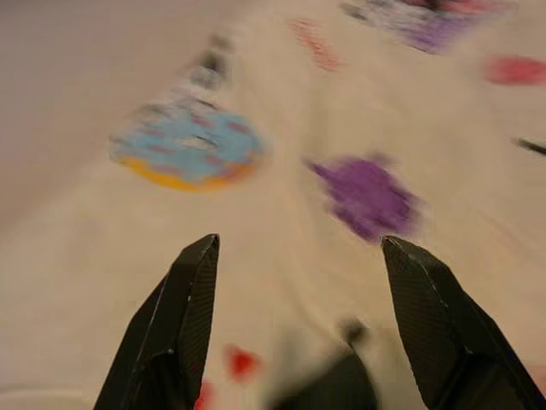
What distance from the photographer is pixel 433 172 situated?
354 mm

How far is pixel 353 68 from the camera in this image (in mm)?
491

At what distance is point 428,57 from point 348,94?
0.15 metres

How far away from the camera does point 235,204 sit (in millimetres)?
327

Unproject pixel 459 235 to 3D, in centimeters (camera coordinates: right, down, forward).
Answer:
(15.8, 2.9, 30.0)

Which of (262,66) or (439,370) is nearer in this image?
(439,370)

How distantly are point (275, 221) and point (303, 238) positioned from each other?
0.03m

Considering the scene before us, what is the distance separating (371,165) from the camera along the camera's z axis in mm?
366

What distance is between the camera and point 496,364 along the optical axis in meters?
0.07

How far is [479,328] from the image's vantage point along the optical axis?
7.1 cm

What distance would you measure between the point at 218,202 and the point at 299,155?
103 mm

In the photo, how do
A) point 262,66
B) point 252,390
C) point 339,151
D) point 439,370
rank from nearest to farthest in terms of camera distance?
1. point 439,370
2. point 252,390
3. point 339,151
4. point 262,66

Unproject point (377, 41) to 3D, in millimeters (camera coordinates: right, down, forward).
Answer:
(158, -244, 537)

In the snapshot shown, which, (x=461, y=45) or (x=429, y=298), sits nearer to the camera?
(x=429, y=298)

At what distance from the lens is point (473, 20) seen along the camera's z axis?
545mm

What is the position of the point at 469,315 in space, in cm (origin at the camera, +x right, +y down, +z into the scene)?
(4.1, 2.4, 7.4)

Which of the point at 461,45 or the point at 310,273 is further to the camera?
the point at 461,45

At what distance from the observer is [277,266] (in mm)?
283

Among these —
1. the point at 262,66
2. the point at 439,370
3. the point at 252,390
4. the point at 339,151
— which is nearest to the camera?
the point at 439,370

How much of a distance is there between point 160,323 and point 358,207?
27.5 cm

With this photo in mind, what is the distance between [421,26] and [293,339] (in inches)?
21.07

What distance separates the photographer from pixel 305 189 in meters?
0.34
